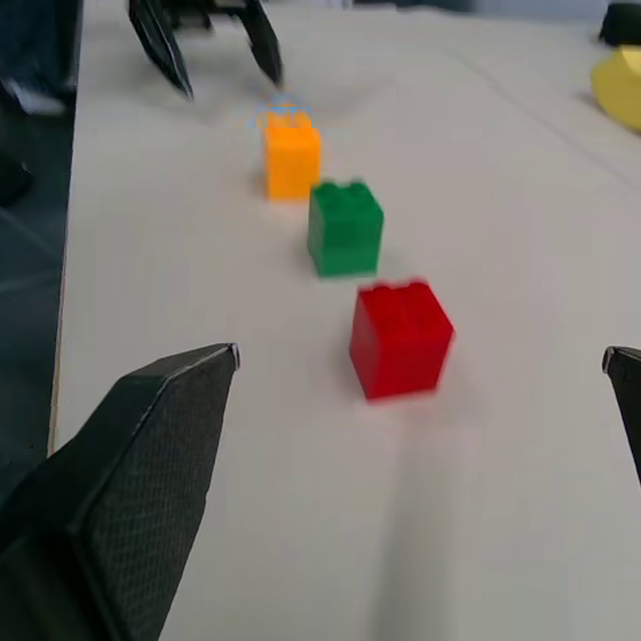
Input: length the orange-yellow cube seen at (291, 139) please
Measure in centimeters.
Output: 5.0 cm
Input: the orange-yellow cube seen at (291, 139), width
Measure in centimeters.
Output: 3.1 cm
